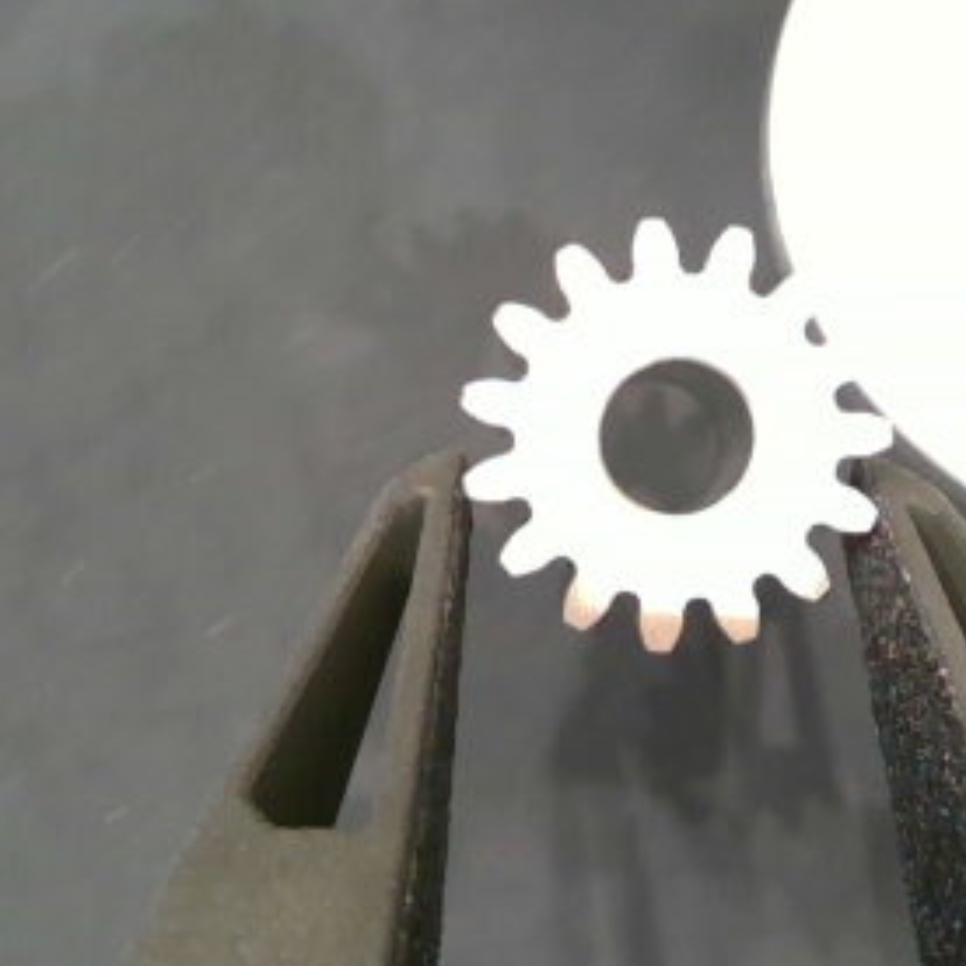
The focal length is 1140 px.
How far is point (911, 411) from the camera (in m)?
0.188
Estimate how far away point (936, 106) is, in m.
0.189
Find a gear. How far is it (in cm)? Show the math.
Location: (656, 320)
Endpoints: (502, 559), (808, 337)
Size in pixels = √((808 − 502)² + (559 − 337)²) = 378 px
Physical size ≈ 3.6 cm
Depth = focal length × physical size ÷ size in pixels = 1140 × 3.6 ÷ 378 = 10.9 cm
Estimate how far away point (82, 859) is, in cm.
18.1
